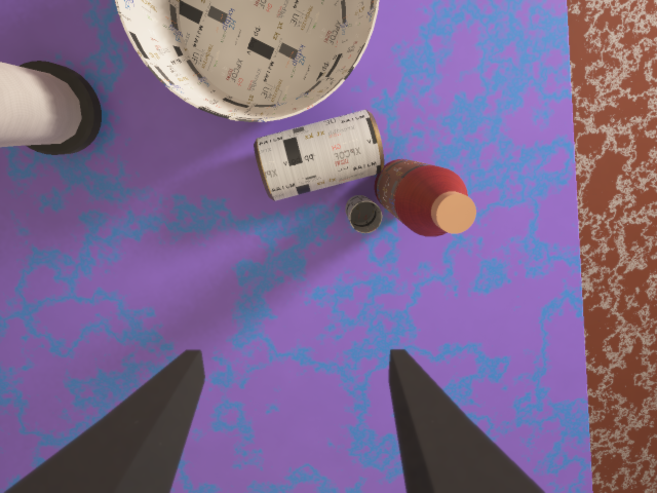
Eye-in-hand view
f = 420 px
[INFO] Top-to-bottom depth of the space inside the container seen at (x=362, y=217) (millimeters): 47
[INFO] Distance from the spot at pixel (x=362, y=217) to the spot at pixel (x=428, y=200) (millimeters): 156
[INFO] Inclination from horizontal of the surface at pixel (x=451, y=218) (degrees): 0
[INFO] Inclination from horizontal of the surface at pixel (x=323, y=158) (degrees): 3
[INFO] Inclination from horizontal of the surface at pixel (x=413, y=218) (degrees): 64
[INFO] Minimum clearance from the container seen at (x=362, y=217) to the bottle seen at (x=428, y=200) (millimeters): 6
